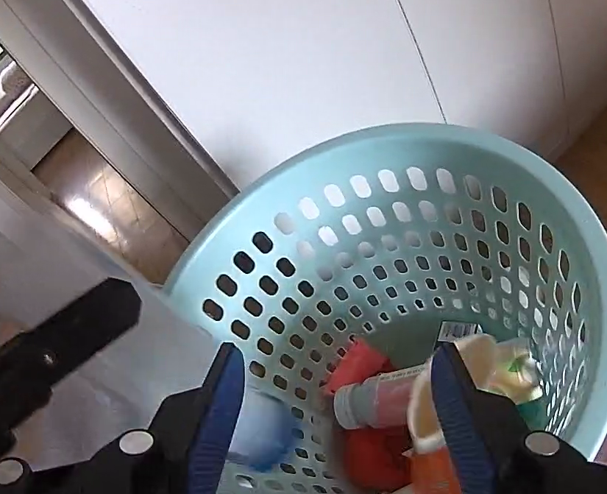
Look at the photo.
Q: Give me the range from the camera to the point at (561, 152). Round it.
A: 100 centimeters
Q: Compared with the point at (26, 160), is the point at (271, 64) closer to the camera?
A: Yes
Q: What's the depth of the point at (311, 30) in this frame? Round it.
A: 53 centimeters
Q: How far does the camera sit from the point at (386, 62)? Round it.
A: 62 centimeters
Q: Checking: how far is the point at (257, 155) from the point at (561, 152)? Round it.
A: 83 centimeters
